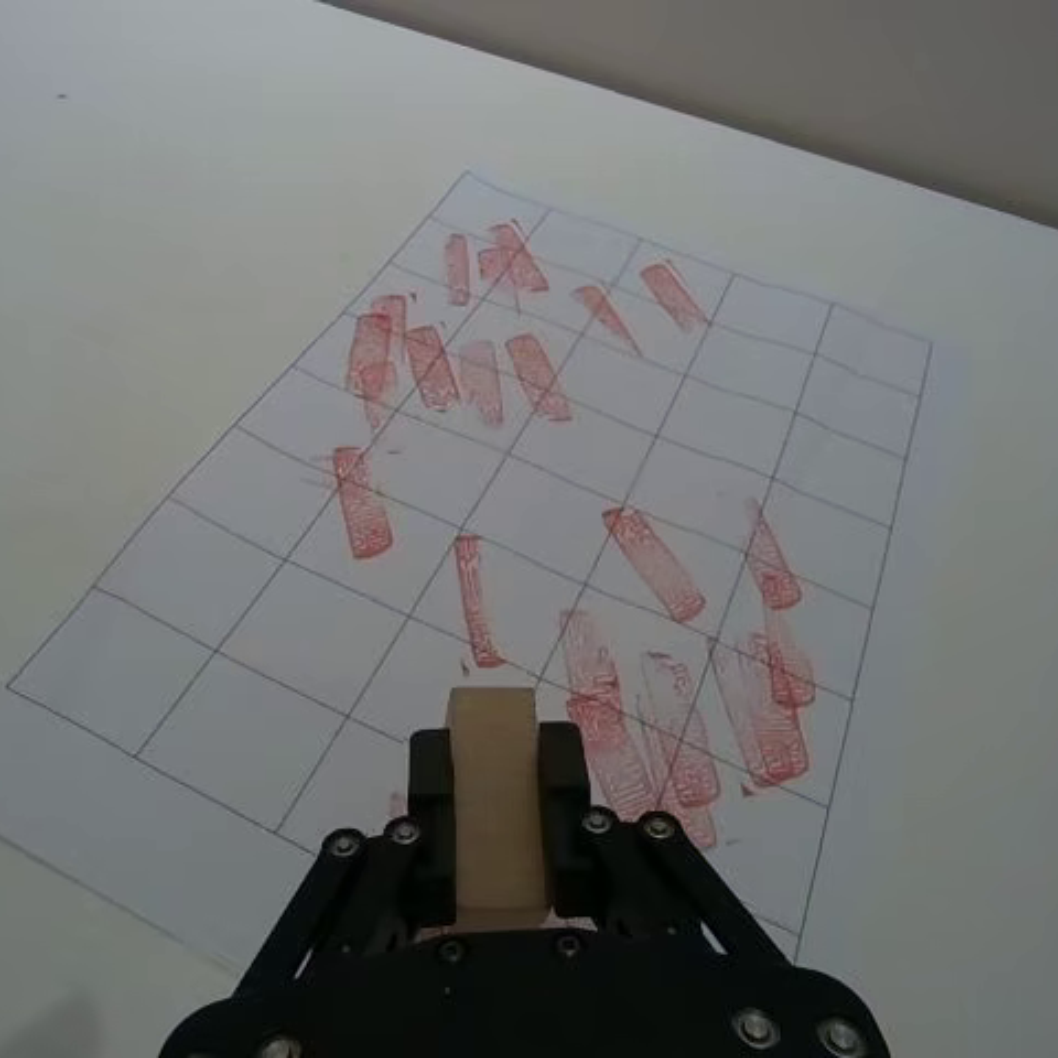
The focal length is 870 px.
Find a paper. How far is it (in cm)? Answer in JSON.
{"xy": [585, 463], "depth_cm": 27.7}
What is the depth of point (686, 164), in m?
0.371
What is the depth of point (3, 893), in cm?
19.6
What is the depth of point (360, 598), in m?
0.245
